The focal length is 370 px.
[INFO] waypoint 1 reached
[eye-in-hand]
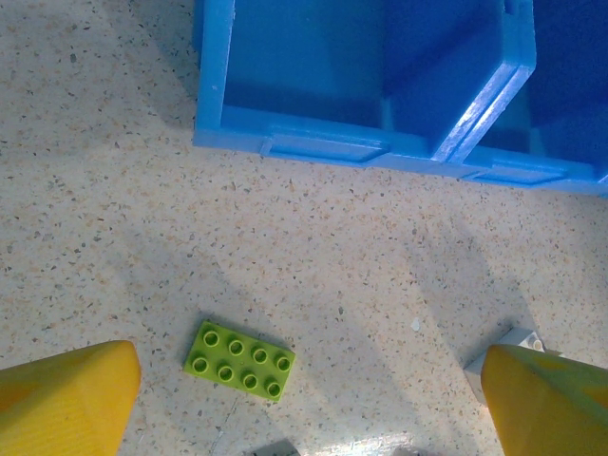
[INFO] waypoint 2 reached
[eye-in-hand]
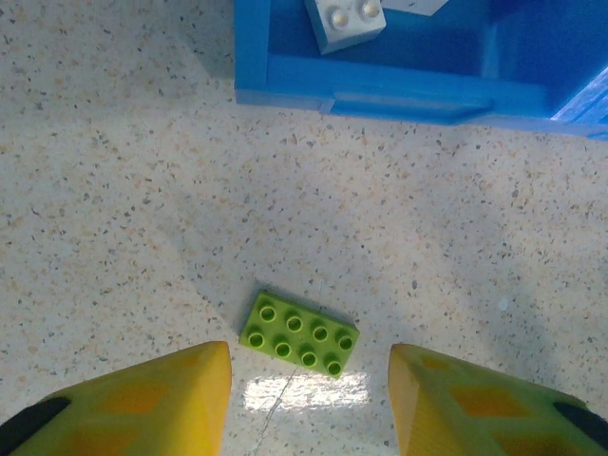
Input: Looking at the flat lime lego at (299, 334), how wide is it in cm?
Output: 3.2 cm or so.
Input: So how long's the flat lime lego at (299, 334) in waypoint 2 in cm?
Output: Around 6.2 cm long.
